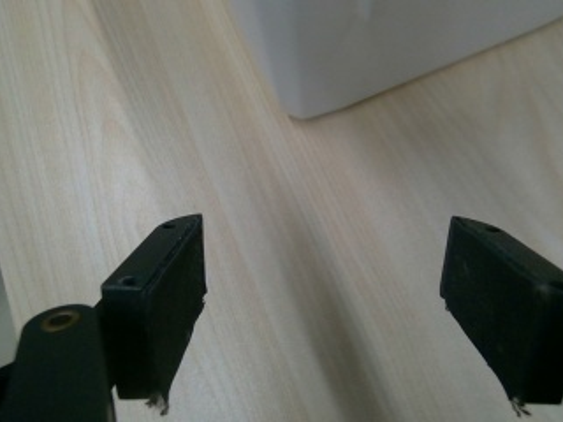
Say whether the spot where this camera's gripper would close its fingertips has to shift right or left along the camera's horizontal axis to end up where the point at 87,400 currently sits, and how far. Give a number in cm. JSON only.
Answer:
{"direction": "left", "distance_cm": 3.5}

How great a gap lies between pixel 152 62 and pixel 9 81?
0.249 feet

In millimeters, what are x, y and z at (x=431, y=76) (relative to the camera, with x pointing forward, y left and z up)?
(185, -74, 66)

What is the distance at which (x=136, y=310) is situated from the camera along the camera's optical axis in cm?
6.6

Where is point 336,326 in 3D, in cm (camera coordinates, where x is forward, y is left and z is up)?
(16.1, -2.4, -4.9)

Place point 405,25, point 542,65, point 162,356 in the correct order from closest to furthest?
point 162,356 < point 405,25 < point 542,65

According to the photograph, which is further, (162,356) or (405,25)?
(405,25)

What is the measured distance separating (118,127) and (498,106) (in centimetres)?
18.4

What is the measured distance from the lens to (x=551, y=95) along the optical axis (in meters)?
0.179

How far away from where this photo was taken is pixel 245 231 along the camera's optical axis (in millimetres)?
173

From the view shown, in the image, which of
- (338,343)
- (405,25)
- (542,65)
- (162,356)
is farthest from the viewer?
(542,65)

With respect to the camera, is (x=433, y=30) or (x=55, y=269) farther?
(x=55, y=269)

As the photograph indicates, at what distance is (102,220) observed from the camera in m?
0.179

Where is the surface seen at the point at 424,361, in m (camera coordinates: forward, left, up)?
(0.156, -0.059, -0.062)

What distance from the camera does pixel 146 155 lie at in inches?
7.28

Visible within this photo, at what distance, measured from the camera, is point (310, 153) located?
7.08 inches

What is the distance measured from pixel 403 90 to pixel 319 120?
0.044 meters

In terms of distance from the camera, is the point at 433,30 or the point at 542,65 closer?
the point at 433,30

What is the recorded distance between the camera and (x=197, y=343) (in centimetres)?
16.3

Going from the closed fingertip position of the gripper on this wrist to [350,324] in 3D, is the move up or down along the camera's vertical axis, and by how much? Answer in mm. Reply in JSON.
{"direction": "down", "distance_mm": 41}

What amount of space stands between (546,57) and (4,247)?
275 mm

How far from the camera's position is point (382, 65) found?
0.159 m

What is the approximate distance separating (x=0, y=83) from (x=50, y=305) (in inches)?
4.74

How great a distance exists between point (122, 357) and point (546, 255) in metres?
0.172

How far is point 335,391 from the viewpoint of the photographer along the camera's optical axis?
15.5 cm

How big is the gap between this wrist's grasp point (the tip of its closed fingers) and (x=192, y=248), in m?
0.038

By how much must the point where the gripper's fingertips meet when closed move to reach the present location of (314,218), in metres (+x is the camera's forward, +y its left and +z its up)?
(0.060, -0.004, 0.003)
